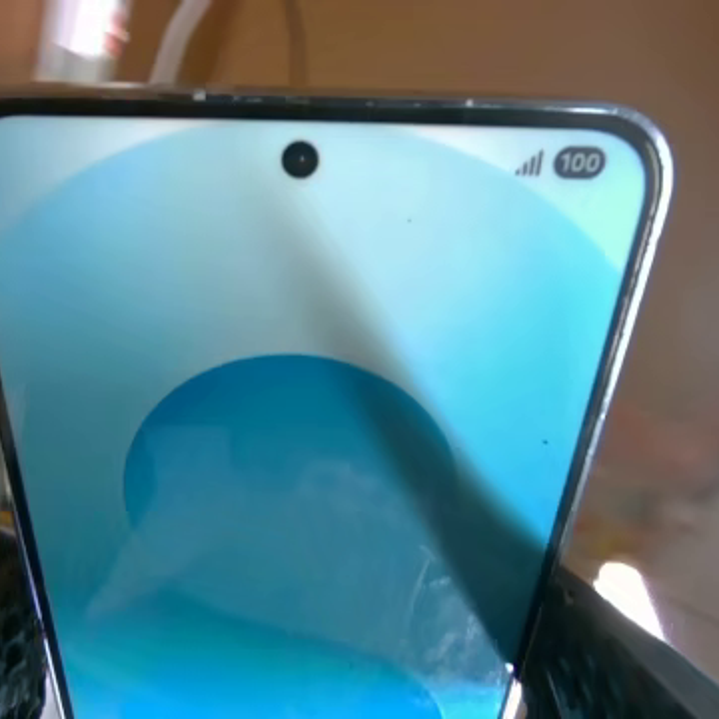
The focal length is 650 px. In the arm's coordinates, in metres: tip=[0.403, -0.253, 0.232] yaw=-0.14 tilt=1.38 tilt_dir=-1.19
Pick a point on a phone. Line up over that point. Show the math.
Phone: at (300, 288)
Spot straight below the gripper: (280, 590)
Error right in the picture ≈ 0.037 m
Error up in the picture ≈ 0.031 m
Picture right, in the arm's axes = (cos(yaw), sin(yaw)) = (cos(-0.14), sin(-0.14)) = (0.990, -0.140)
Picture up, in the arm's axes = (-sin(yaw), cos(yaw)) = (0.140, 0.990)
Move = error right × picture right + error up × picture up = 0.037 × (0.990, -0.140) + 0.031 × (0.140, 0.990) = (0.041, 0.026) m
New position = tip + move = (0.403, -0.253) + (0.041, 0.026) = (0.444, -0.227) m
Length of the move = √(0.041² + 0.026²) = 0.049 m
Already lined up (within 0.02 m)? 0.049 ≥ 0.02, so no
